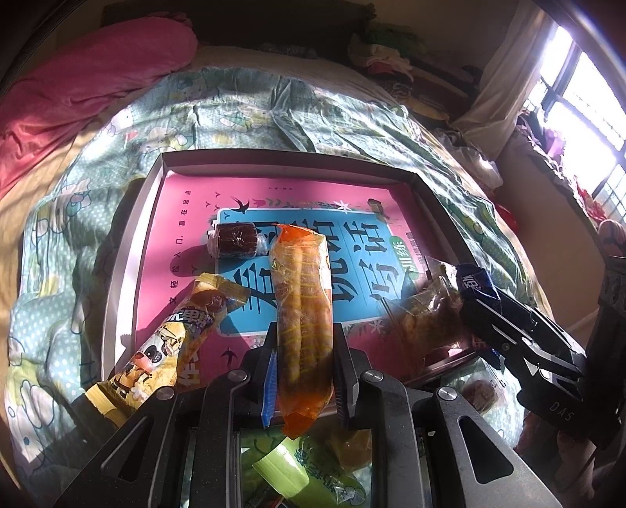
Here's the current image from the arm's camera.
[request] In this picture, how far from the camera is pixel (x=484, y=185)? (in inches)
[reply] around 41.0in
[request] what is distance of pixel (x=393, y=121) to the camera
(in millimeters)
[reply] around 496mm
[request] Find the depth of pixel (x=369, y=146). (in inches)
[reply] around 14.8in
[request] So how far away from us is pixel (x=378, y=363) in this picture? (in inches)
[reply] around 6.1in
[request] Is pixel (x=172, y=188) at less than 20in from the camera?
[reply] yep
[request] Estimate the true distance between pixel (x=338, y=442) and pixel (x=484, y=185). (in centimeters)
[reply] around 146.6cm
